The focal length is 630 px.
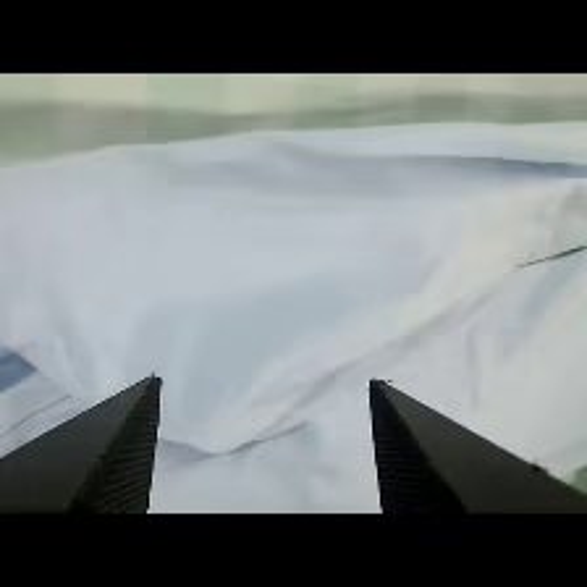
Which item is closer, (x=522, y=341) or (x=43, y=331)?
(x=43, y=331)

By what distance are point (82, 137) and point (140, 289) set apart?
7.2cm

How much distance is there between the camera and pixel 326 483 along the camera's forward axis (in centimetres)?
38.3

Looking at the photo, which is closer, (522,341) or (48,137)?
(48,137)

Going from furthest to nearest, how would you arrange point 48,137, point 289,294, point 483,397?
point 483,397
point 289,294
point 48,137

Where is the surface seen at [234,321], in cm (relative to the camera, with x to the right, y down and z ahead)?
(-2.0, 0.9, 32.3)

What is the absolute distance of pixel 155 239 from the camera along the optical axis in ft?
0.958

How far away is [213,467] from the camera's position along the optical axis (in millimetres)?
338

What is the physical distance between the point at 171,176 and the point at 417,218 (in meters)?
0.155

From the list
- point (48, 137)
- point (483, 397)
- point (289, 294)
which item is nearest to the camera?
point (48, 137)

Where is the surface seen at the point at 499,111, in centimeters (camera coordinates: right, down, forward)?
(13.8, -11.8, 38.4)

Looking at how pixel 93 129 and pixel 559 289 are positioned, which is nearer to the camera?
pixel 93 129

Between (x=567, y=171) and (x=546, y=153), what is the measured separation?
0.090ft

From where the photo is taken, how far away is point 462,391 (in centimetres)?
42.7

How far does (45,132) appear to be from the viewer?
0.258 m

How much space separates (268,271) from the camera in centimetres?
32.6

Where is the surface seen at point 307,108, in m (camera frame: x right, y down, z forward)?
(0.017, -0.098, 0.317)

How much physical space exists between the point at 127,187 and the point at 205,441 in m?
0.137

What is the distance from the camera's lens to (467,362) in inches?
16.62

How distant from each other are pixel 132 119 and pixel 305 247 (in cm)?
11.1

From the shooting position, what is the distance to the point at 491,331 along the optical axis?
42.7 centimetres

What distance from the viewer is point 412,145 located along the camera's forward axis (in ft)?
1.167

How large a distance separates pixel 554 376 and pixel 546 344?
31 millimetres
